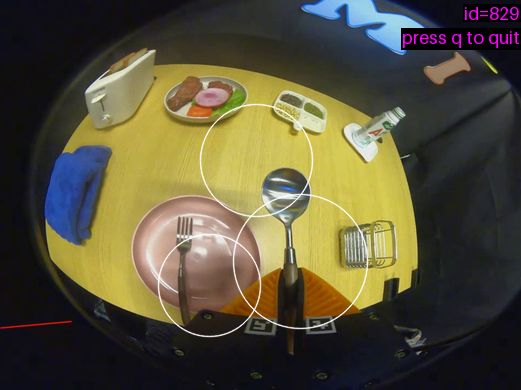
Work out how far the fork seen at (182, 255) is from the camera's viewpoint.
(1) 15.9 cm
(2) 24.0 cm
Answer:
(2)
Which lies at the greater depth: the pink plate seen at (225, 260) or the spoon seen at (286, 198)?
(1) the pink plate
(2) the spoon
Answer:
(1)
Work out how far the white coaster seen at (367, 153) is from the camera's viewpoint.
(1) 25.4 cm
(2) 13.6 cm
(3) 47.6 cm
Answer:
(3)
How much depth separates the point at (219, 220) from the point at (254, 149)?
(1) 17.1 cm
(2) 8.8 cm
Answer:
(2)
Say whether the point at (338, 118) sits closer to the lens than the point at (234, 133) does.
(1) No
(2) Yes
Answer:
(1)
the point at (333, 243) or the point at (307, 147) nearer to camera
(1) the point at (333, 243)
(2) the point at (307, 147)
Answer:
(1)
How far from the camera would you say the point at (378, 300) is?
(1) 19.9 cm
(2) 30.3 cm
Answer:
(2)
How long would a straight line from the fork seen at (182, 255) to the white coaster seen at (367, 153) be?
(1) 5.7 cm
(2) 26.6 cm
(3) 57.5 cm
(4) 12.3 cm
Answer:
(3)
